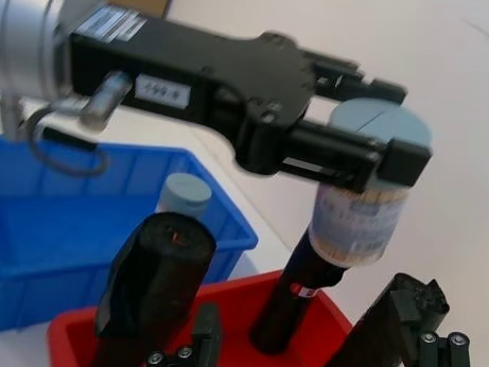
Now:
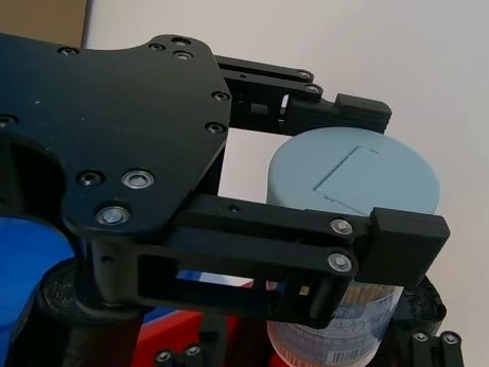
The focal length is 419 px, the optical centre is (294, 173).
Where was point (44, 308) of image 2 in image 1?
[144, 242]
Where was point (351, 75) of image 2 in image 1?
hidden
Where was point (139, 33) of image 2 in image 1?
hidden
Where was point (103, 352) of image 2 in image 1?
[180, 283]
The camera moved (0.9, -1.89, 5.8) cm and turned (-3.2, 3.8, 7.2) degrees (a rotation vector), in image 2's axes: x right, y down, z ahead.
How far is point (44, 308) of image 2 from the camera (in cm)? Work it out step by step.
Match in image 1: (144, 242)
Lens distortion: small
Corrected for the turn = (144, 242) rotated by (3.2, -3.8, -7.2) degrees = (122, 240)
Shift in x = 122 − 44 = 78 px
Pixels from centre = 122 − 294 = -172 px
Depth = (focal length × move right − pixels from centre × move ahead) ÷ shift = (419 × 0.9 − (-172) × 5.8) ÷ 78 = (377.1 − (-997.6)) ÷ 78 = 1374.7 ÷ 78 = 17.6 cm
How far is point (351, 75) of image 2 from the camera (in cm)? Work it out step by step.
Match in image 1: hidden, so can't triangulate
Estimated depth ≈ 41.4 cm
